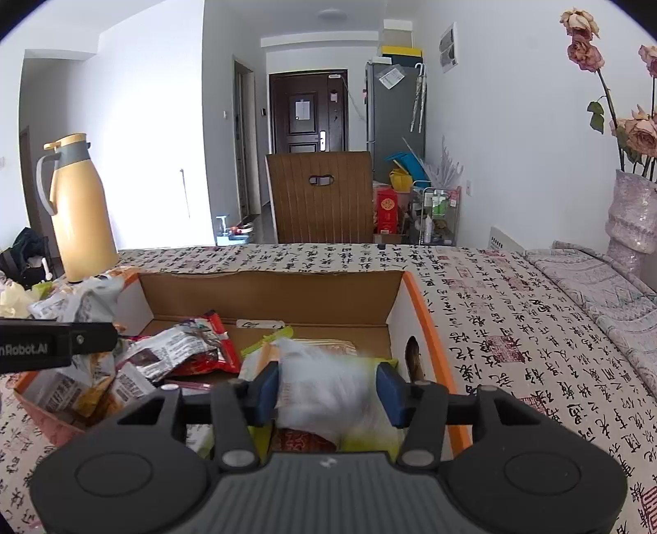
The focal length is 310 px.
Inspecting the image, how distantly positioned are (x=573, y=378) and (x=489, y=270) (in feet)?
0.927

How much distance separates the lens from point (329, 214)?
43.37 inches

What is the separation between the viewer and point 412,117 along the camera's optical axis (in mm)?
2485

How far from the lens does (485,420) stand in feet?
0.223

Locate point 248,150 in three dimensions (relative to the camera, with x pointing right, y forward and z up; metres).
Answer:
(-1.055, 3.558, 1.899)

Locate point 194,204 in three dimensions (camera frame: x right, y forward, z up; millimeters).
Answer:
(-1245, 2530, 848)

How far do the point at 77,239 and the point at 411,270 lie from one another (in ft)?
2.141

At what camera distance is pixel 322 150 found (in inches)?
169.02

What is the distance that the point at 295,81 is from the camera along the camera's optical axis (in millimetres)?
3772

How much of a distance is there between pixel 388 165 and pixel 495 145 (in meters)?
1.602

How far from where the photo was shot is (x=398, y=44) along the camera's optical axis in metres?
2.563

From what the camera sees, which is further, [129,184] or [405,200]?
[129,184]

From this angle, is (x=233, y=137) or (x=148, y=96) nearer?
(x=148, y=96)

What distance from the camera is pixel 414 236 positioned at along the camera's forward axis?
80.63 inches

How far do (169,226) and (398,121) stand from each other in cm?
242.6

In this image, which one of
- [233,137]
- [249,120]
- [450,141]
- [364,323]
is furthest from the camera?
[249,120]

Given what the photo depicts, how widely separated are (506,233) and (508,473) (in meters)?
1.454

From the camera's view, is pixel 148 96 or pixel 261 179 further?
pixel 261 179

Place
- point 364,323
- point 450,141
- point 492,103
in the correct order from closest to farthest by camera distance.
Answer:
point 364,323 → point 492,103 → point 450,141

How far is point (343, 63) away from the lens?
3.530 metres

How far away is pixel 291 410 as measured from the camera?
12.2 cm

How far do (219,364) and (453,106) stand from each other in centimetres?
223.6

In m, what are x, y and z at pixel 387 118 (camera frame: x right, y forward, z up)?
(0.551, 2.528, 1.700)
